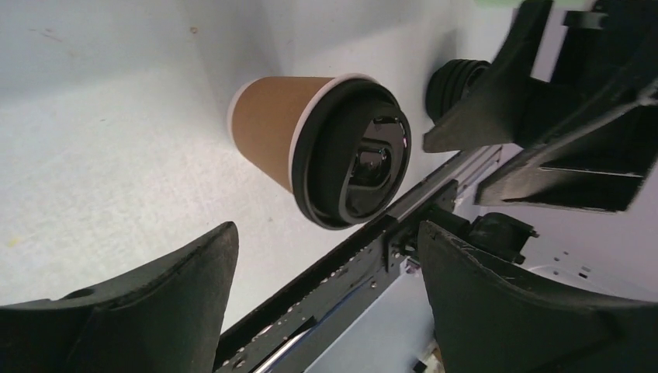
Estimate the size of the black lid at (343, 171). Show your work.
True span ≈ 8.4 cm
Opposite edges: (318, 223), (385, 88)
Span in the image = sqrt((385 - 318)^2 + (223 - 88)^2) = 151 px
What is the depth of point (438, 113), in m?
0.41
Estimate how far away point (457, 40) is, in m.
0.43
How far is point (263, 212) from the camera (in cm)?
29.3
